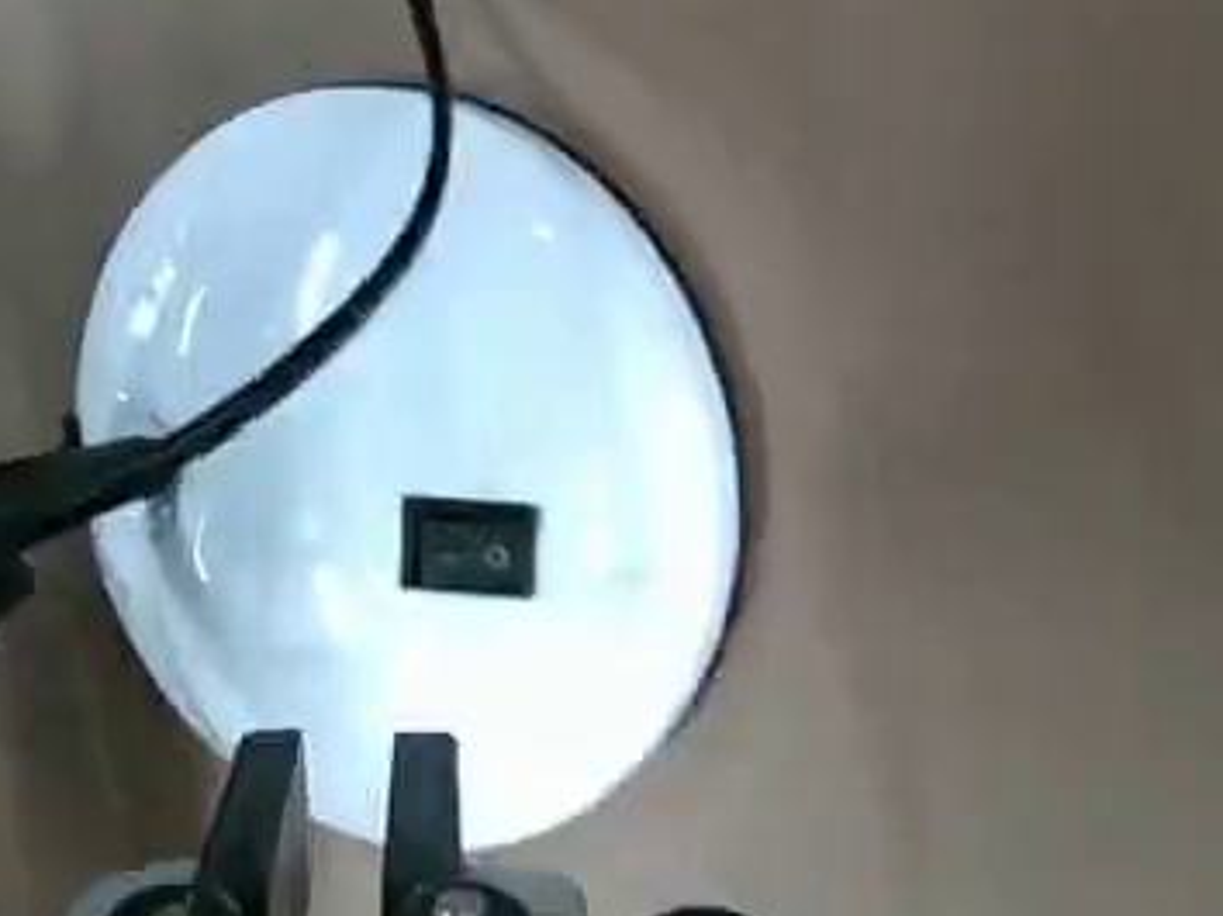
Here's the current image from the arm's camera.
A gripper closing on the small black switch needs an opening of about 16 mm.
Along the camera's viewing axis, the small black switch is 224 mm out.
